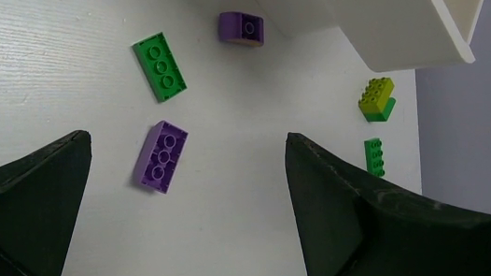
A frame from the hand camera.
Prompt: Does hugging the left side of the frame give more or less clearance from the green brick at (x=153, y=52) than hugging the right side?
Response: less

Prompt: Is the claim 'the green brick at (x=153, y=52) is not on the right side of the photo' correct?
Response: yes

